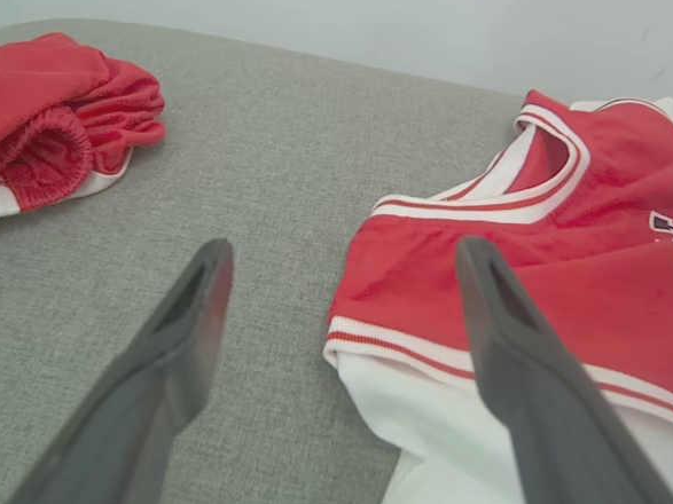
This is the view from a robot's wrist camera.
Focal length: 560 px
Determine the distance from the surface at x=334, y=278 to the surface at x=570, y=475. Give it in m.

0.172

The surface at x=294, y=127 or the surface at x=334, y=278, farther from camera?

surface at x=294, y=127

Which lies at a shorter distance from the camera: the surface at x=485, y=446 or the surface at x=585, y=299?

surface at x=485, y=446

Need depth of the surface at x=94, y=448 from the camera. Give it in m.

0.069

